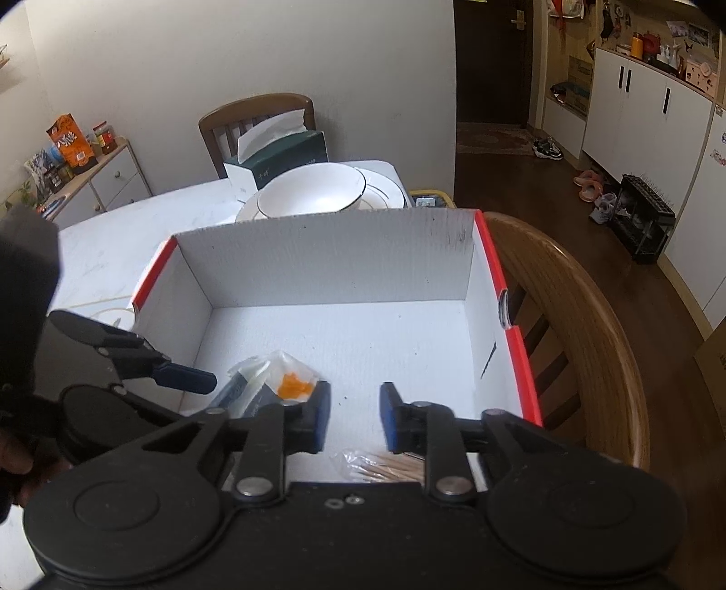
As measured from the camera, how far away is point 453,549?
0.134 ft

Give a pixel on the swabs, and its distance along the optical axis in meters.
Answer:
(381, 467), 0.200 meters

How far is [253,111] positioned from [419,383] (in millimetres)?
1111

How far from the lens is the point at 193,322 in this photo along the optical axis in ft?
1.046

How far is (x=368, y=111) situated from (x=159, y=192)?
37.24 inches

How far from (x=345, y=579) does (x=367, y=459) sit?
0.180 m

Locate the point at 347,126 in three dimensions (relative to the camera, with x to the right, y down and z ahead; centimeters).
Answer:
(-2.8, -66.6, 110.2)

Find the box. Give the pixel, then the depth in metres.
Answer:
[327,258], 0.298 metres

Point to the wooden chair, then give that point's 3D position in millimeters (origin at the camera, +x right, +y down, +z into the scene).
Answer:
(585, 344), at (230, 34, 281)

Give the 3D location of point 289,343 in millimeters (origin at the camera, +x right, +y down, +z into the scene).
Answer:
(-63, 32, 319)

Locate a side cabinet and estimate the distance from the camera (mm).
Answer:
[105, 181], 924 mm

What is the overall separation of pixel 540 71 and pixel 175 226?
2.900m

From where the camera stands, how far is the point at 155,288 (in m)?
0.259

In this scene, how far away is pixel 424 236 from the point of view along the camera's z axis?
0.889ft

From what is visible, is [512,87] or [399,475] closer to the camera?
[399,475]

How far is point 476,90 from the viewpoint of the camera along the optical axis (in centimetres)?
220.0

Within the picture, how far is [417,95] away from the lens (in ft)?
3.298

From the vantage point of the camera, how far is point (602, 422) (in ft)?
0.775

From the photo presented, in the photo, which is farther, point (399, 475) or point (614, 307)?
point (614, 307)

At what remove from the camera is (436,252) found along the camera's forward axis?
0.281 m

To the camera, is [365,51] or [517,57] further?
[517,57]
